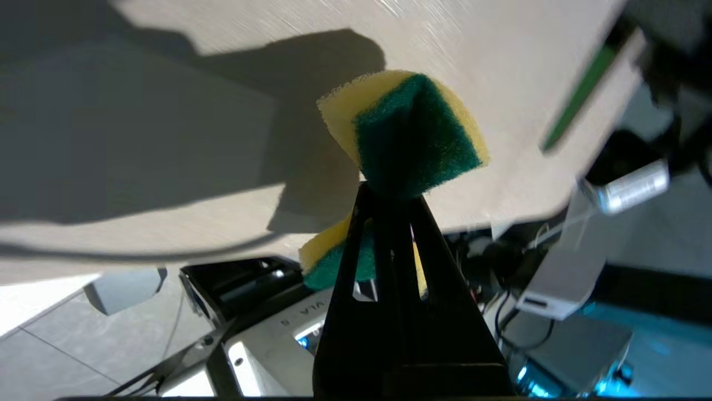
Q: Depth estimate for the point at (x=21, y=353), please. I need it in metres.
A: 1.209 m.
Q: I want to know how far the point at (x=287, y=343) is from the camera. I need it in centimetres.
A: 41.8 cm.
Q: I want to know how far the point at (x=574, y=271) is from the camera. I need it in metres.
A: 0.489 m.
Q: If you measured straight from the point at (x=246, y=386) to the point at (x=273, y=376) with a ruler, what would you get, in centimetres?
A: 9.3 cm.
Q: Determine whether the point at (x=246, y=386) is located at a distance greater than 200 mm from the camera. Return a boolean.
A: True
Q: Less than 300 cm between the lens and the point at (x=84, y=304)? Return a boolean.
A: True
